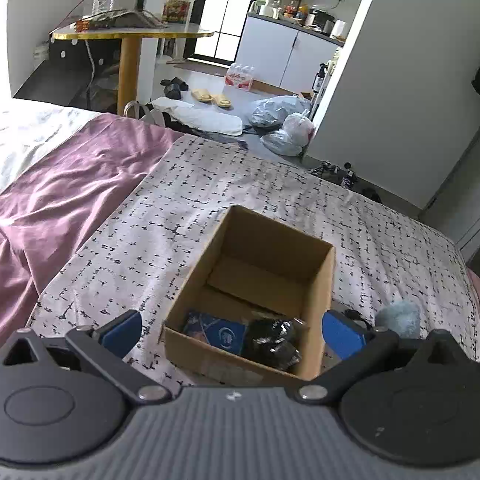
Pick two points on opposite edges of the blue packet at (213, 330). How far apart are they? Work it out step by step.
Physical size ≈ 6.9 cm
Edges: (186, 322), (243, 340)
Apparent size = √((243 − 186)² + (340 − 322)²) = 60 px
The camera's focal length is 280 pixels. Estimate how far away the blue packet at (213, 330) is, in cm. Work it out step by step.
Distance = focal length × physical size / apparent size = 280 × 6.9 / 60 = 32.2 cm
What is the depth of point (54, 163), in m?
0.49
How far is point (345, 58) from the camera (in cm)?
108.0
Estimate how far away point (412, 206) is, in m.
1.54
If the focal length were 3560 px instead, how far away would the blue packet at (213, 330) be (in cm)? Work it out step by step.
Distance = focal length × physical size / apparent size = 3560 × 6.9 / 60 = 409.4 cm
